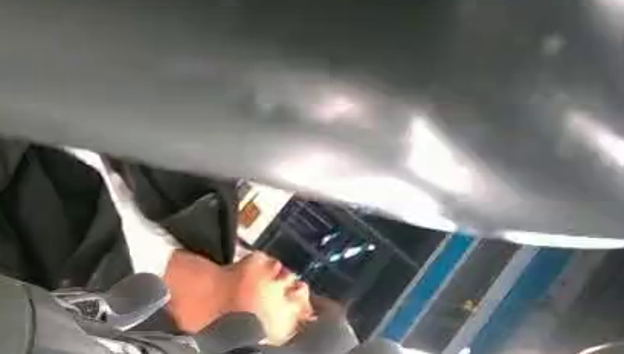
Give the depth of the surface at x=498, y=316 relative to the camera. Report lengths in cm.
approximately 407 cm
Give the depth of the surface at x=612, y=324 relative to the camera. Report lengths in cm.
approximately 367 cm
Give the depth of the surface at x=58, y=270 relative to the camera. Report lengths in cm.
approximately 83 cm
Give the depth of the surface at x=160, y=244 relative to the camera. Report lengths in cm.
approximately 95 cm
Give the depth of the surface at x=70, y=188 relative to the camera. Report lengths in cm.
approximately 87 cm
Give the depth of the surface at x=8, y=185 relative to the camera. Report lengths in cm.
approximately 85 cm
